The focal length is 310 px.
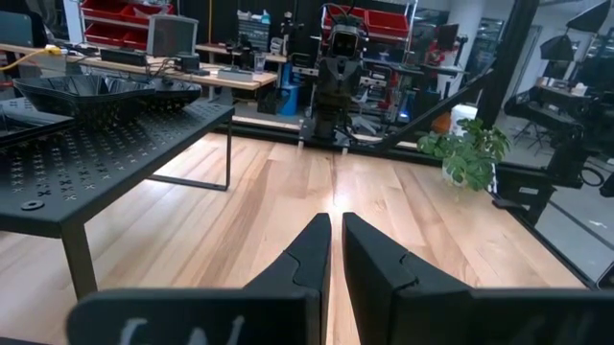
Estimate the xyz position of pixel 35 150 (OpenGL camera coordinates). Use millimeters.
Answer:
(-203, 18, -228)

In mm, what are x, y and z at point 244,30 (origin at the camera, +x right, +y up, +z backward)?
(-972, 2161, -4598)

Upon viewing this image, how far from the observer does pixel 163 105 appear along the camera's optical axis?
376 millimetres

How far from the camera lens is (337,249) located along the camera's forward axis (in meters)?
0.40

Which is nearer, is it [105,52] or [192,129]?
[192,129]

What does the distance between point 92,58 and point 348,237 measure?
7.897 ft

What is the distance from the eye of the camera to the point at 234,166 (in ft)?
1.96

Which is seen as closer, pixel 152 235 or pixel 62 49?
pixel 152 235

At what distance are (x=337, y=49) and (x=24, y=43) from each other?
2.48m

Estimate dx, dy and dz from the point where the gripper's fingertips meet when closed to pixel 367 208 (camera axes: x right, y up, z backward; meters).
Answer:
(0.087, -0.036, -0.407)

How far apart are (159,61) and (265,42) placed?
9.230ft

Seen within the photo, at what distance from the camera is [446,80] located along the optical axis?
4.13m

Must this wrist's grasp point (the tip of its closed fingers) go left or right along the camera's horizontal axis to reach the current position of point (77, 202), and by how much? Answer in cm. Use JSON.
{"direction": "left", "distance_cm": 14.6}

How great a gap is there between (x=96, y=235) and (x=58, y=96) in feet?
0.57

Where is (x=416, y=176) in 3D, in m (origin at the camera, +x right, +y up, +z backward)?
(0.236, -0.003, -0.682)

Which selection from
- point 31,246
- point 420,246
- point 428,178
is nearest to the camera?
point 31,246

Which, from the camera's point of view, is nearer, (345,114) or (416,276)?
(416,276)

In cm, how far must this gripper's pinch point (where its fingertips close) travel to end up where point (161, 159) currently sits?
20.8

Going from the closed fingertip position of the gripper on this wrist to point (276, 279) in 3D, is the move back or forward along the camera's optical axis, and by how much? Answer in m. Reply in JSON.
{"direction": "back", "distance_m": 0.048}

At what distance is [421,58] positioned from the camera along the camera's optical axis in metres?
4.20

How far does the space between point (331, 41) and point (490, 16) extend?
4499 millimetres

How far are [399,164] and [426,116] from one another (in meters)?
0.13

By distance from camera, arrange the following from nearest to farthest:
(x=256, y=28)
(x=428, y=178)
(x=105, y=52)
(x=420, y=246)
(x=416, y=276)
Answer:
(x=416, y=276) < (x=420, y=246) < (x=428, y=178) < (x=105, y=52) < (x=256, y=28)

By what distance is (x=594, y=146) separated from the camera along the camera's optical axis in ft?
2.34

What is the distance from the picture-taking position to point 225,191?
50.0 cm

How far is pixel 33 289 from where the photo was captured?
0.913 ft

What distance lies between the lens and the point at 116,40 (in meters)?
4.29
